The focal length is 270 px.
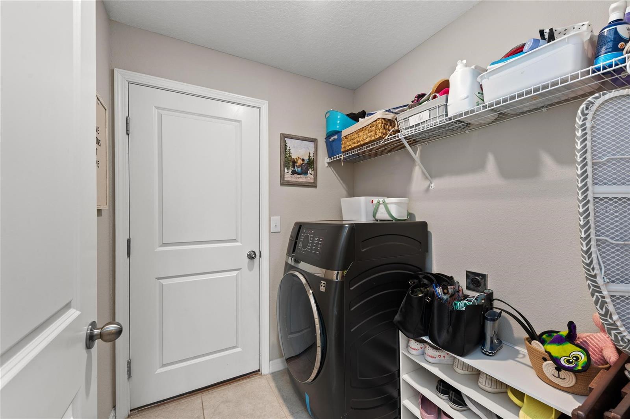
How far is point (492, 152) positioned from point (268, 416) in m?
2.03

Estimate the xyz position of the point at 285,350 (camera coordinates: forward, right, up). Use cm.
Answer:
(174, -19, -92)

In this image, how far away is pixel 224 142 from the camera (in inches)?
77.9

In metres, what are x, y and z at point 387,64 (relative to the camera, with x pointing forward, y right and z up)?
(2.12, 0.58, 1.16)

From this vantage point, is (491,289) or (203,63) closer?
(491,289)

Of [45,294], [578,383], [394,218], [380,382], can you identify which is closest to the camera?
[45,294]

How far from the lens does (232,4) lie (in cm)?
152

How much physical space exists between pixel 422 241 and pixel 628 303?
117 centimetres

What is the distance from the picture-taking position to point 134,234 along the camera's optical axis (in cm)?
171

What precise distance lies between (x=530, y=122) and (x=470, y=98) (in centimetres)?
32

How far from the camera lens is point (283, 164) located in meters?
2.20

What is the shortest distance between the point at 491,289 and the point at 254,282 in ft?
5.17

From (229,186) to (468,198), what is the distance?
63.2 inches

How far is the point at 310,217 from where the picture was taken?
2326 mm

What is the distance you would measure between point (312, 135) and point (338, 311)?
5.11 ft

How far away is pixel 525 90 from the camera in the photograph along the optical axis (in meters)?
1.06

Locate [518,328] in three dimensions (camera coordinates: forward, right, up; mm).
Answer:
(1337, 1022, -596)

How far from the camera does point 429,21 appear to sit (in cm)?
165

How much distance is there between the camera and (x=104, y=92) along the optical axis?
1542 mm

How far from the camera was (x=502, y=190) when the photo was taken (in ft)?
4.59

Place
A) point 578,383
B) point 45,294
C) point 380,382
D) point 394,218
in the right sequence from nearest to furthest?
point 45,294, point 578,383, point 380,382, point 394,218

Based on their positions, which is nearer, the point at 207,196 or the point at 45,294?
the point at 45,294

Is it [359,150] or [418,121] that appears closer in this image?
[418,121]
